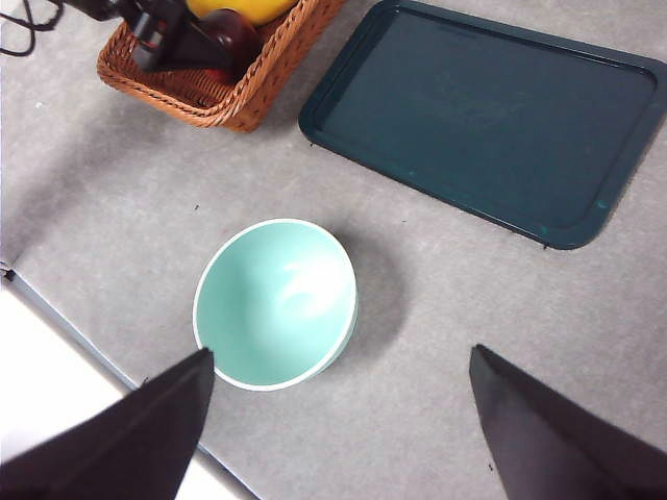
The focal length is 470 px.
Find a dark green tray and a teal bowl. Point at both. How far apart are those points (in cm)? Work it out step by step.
Dark green tray: at (524, 127), depth ≈ 36.5 cm
Teal bowl: at (274, 311), depth ≈ 37.3 cm
Gap in the image plane ≈ 24.2 cm
Depth gap = 37.3 - 36.5 = 0.8 cm
Straight-line distance = √(gap in the image plane² + depth gap²) = √(24.2² + 0.8²) = 24.2 cm
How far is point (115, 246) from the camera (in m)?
0.451
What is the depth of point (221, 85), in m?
0.470
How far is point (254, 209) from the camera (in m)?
0.418
